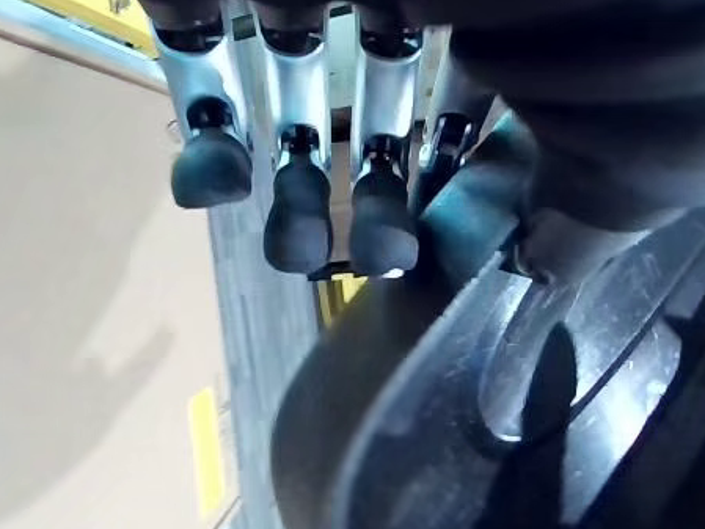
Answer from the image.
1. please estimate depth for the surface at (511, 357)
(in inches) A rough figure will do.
7 inches.
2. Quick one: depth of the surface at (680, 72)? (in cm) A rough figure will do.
5 centimetres.
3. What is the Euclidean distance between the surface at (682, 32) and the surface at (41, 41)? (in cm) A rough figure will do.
32 centimetres.
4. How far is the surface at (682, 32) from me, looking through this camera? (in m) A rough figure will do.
0.05 metres.
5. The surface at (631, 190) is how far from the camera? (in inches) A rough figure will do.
3 inches.
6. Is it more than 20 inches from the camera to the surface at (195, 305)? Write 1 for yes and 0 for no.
0
